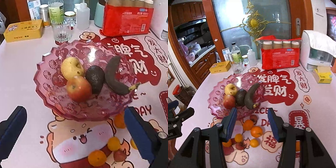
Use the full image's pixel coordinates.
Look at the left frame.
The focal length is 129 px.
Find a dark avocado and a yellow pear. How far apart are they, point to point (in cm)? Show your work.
Dark avocado: pixel (95, 78), depth ≈ 34.4 cm
Yellow pear: pixel (71, 68), depth ≈ 35.0 cm
Difference in the image plane ≈ 7.0 cm
Depth difference = 35.0 − 34.4 = 0.6 cm
Total distance = √(difference in the image plane² + depth difference²) = √(7.0² + 0.6²) = 7.0 cm
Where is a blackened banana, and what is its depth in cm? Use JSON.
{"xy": [113, 77], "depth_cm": 33.3}
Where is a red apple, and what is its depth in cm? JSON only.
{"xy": [79, 88], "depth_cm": 31.0}
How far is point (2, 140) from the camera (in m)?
0.065
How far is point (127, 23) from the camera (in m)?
0.510
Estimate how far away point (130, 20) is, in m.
0.500
